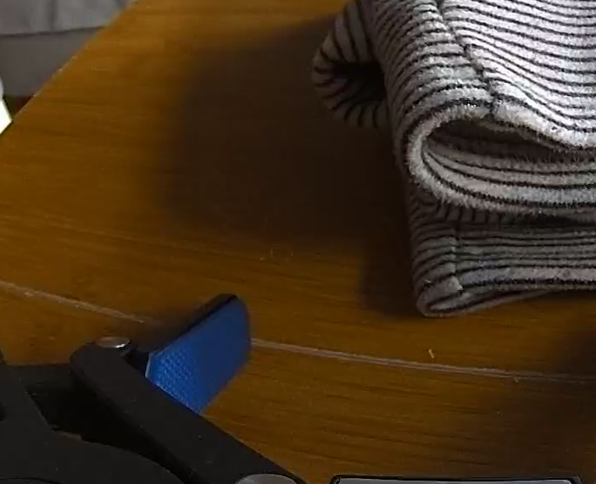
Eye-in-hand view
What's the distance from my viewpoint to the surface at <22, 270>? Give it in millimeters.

approx. 198 millimeters

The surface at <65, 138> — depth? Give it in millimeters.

approx. 248 millimeters

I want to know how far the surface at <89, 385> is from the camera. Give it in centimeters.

approx. 9 centimeters

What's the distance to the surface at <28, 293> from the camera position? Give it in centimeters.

approx. 19 centimeters

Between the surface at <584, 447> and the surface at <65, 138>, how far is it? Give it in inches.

approx. 9 inches

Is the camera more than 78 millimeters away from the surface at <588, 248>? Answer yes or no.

yes

